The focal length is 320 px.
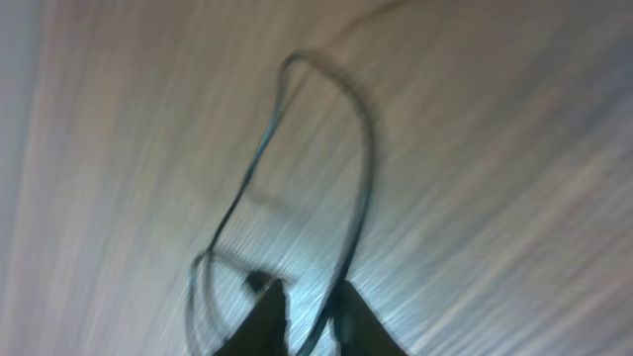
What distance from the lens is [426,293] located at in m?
0.171

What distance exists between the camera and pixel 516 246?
0.147m

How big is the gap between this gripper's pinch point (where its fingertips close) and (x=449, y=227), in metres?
0.097

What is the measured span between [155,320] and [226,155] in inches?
7.65

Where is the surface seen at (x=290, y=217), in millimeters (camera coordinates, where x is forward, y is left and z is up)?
(214, 15, -26)

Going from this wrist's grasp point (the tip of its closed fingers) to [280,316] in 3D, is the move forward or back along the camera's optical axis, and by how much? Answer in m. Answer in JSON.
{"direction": "back", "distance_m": 0.020}

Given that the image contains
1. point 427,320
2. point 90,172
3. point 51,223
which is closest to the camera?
point 427,320

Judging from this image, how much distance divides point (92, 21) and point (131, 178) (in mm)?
165

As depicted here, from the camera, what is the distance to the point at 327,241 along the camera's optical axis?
20.0cm

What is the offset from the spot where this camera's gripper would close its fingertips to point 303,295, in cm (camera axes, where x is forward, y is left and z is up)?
(11.9, 0.7, -4.4)

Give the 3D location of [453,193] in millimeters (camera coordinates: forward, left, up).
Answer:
(159, -70, -8)

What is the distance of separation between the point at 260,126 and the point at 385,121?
8.8 centimetres

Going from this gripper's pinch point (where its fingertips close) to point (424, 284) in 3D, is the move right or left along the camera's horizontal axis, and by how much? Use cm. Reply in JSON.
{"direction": "right", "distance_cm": 6.0}

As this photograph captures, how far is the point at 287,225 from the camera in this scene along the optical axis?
21.6 centimetres

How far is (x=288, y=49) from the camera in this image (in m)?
0.202

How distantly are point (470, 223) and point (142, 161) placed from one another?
27.7 centimetres

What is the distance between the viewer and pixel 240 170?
0.765 ft

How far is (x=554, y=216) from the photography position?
139 millimetres

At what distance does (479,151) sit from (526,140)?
0.77 inches

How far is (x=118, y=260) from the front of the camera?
13.33 inches

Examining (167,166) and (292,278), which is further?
(167,166)

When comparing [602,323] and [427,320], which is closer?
[602,323]

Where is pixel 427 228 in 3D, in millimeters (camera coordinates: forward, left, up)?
(168, -60, -27)

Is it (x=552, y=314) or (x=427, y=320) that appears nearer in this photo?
(x=552, y=314)

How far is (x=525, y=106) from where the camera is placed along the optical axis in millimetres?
140

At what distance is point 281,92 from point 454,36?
105 mm

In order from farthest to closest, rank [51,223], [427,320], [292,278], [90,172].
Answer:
[51,223] > [90,172] > [292,278] > [427,320]
